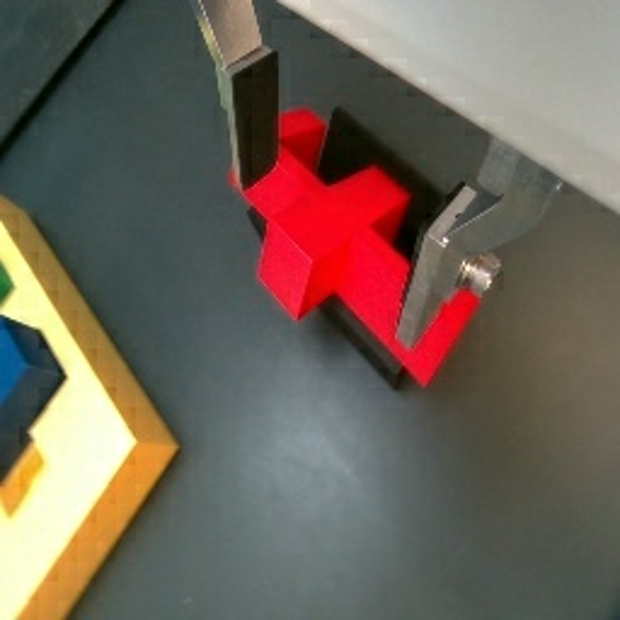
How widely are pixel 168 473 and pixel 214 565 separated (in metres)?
0.058

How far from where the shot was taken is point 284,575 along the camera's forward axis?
0.781 feet

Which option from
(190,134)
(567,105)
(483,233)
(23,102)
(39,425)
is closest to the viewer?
(567,105)

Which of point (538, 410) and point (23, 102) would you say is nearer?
point (538, 410)

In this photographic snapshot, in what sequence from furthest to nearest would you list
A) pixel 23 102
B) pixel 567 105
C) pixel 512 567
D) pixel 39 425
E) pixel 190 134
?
pixel 23 102 > pixel 190 134 > pixel 39 425 > pixel 512 567 > pixel 567 105

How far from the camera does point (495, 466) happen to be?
0.227m

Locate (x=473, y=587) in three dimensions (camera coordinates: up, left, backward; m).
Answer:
(-0.118, -0.098, -0.216)

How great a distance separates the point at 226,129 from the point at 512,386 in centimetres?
26.4

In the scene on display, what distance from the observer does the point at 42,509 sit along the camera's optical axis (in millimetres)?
222

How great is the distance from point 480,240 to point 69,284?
1.031ft

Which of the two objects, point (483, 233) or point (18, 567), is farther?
point (18, 567)

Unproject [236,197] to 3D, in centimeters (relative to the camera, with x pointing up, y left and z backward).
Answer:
(7.0, 5.4, -30.7)

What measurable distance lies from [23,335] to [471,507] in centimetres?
28.3

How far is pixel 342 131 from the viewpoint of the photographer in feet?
0.856

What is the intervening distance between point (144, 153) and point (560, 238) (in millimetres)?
332

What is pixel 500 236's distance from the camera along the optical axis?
0.324ft

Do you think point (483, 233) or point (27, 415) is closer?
point (483, 233)

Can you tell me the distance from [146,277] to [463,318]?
0.241 metres

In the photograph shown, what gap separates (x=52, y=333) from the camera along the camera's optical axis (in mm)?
249

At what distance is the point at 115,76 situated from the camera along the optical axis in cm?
36.7

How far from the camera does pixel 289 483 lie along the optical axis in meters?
0.250

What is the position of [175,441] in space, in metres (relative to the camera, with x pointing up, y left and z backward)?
(-0.069, 0.090, -0.267)

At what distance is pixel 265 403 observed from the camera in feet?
0.869
